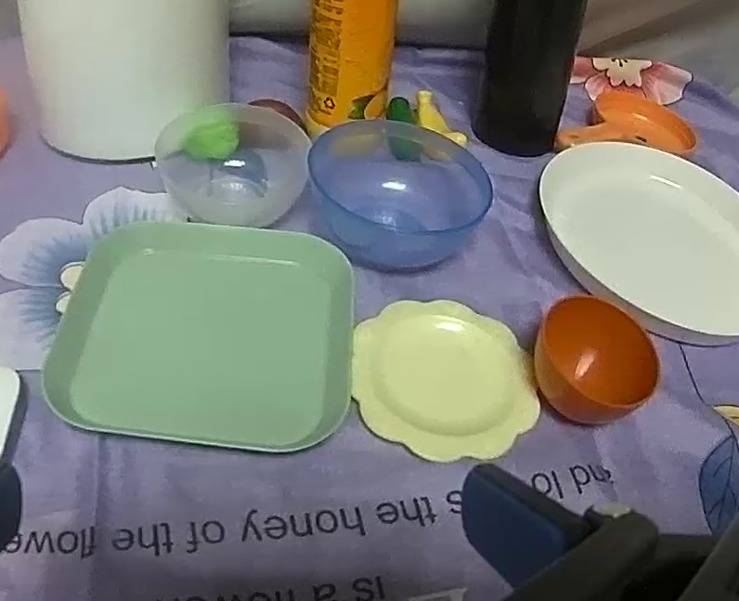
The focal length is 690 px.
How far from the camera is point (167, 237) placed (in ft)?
1.245

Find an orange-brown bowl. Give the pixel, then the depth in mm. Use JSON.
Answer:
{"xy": [594, 359], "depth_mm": 344}

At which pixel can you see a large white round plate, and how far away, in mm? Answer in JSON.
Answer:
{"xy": [664, 239], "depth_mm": 446}

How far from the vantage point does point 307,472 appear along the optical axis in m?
0.294

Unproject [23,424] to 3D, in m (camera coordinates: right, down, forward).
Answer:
(-0.158, 0.059, 0.285)

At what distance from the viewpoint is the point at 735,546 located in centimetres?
8.3

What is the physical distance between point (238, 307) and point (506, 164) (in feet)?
0.746

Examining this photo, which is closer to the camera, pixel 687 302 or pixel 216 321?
pixel 216 321

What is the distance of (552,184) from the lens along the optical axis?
45.3 cm

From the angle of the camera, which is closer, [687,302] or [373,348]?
[373,348]

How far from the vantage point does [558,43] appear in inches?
17.48

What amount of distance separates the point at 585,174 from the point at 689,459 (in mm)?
234

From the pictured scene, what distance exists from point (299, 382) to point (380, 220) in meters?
0.136

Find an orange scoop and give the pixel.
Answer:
[636, 127]

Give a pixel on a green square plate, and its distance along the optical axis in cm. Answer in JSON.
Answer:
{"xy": [204, 336], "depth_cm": 34.0}

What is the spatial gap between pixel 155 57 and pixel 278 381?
0.736 feet

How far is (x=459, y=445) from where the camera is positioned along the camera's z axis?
31.2 centimetres

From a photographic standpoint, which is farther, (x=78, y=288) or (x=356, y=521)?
(x=78, y=288)

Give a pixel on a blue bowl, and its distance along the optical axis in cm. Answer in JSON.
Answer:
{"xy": [399, 192], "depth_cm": 44.6}

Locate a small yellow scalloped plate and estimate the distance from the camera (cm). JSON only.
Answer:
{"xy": [446, 375], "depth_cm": 34.0}

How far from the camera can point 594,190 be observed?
0.472m

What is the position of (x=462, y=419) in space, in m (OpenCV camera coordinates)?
(0.045, 0.056, 0.323)

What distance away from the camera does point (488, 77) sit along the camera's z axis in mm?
483
